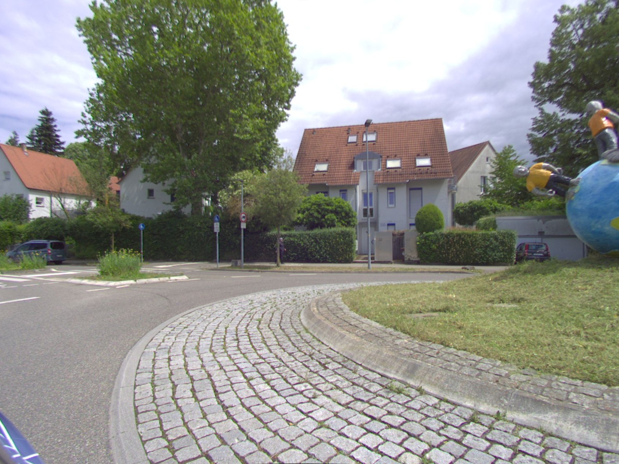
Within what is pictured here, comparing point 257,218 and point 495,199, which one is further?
point 495,199

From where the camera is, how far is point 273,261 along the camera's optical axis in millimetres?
26235

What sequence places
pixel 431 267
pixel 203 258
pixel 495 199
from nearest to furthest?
pixel 431 267, pixel 203 258, pixel 495 199

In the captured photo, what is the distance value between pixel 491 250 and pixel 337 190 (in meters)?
12.1

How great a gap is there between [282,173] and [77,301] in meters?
13.9

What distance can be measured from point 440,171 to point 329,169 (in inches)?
343

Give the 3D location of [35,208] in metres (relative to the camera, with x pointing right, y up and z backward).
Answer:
(-29.73, 2.43, -41.49)

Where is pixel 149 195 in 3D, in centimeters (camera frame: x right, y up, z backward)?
(-1620, 359, -3884)

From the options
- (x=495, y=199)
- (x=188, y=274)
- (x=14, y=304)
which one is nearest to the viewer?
(x=14, y=304)

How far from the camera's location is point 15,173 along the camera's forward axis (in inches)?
1627

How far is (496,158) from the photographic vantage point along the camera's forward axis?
44.9 metres

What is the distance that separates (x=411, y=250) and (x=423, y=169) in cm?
743

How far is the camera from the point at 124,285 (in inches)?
550

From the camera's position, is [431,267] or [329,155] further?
[329,155]

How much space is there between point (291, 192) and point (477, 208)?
77.4 ft

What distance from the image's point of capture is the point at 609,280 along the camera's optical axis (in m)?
5.73

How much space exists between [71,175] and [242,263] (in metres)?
29.2

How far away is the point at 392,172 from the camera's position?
2995 cm

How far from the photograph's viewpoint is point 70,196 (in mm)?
46022

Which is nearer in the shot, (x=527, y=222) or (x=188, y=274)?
(x=188, y=274)

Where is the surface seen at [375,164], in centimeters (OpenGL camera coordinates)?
(531, 525, -3098)

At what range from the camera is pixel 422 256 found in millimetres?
24868

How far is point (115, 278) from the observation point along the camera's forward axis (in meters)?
15.4
